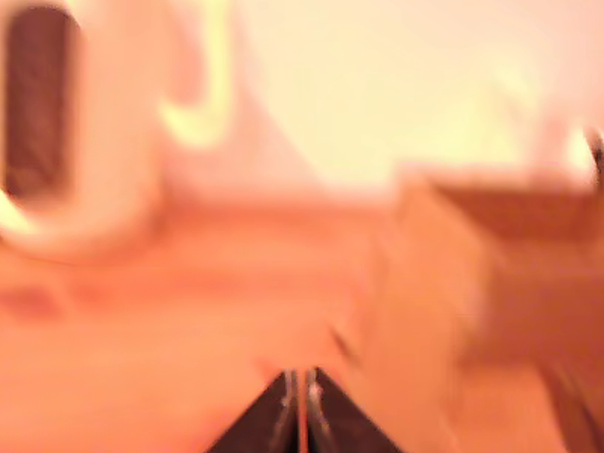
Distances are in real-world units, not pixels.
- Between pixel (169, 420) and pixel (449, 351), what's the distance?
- 18.5cm
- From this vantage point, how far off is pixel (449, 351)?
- 34.3cm
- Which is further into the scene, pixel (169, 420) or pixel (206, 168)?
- pixel (206, 168)
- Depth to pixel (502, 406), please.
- 43.6cm
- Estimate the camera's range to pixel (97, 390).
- 43.8cm
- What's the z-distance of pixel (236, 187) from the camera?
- 79.7cm
